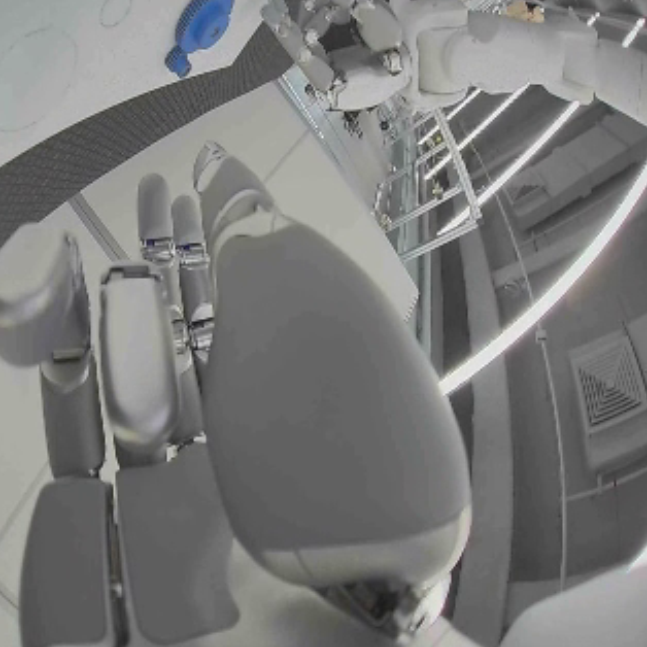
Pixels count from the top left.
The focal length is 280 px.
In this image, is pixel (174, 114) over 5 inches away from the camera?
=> Yes.
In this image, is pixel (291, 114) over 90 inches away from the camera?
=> No.
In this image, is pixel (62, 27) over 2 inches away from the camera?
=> Yes.
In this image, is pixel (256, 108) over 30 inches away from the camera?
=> Yes.
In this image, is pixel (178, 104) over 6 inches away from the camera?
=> Yes.
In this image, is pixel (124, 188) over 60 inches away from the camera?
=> No.
